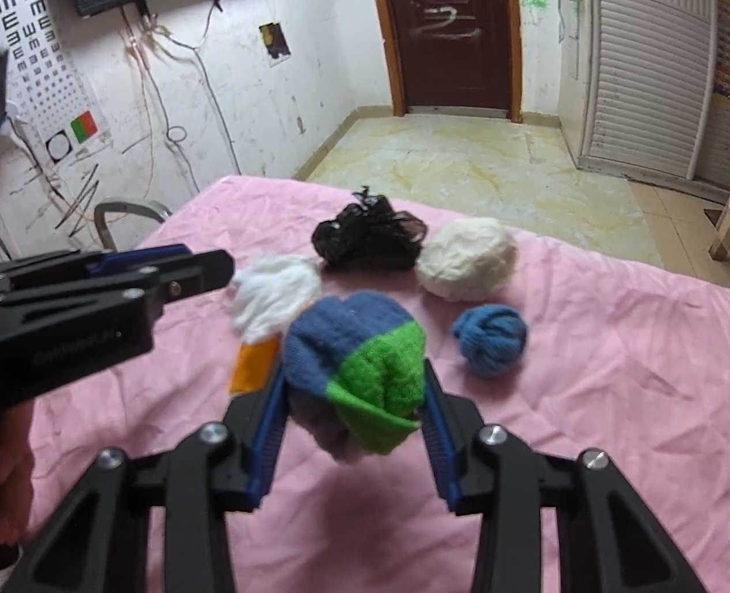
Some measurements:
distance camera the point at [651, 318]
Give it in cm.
16.3 cm
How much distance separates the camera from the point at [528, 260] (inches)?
8.3 in
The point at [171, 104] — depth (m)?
0.912 m
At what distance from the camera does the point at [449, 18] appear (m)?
1.663 m
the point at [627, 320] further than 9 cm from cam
Yes
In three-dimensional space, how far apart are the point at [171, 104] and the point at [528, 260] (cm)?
118.3 cm
